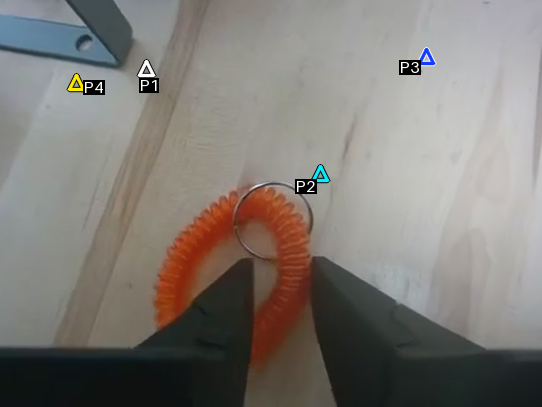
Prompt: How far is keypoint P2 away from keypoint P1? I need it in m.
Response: 0.078

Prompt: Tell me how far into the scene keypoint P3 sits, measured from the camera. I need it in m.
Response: 0.126

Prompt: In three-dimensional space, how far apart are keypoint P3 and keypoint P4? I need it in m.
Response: 0.128

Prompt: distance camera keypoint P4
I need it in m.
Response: 0.138

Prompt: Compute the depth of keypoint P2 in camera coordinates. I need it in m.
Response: 0.119

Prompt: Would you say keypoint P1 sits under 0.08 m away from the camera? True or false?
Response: False

